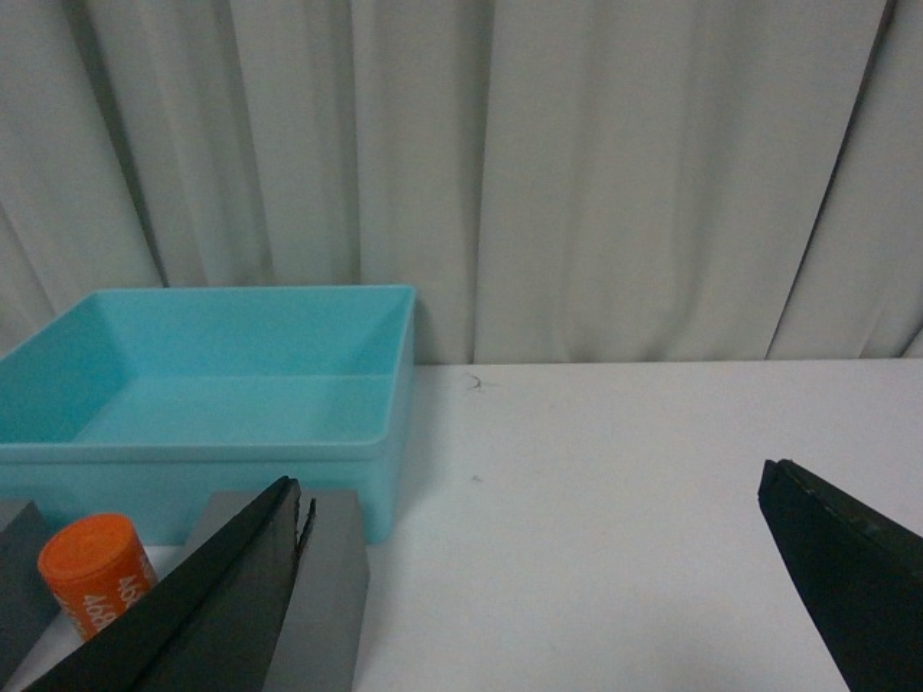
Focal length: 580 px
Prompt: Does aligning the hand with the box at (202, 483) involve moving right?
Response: no

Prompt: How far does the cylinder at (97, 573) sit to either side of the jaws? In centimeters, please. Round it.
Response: 20 cm left, approximately.

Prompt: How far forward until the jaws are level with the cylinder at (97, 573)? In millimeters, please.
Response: Close to 128 mm.

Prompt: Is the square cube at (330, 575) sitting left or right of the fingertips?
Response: Left, that's it.

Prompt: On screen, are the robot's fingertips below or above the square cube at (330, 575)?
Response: In the photo, the robot's fingertips are above the square cube at (330, 575).

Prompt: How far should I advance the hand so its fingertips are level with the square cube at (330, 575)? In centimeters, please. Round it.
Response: Something like 12 cm.

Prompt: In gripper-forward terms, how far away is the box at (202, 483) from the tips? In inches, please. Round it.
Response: About 8 in, forward only.

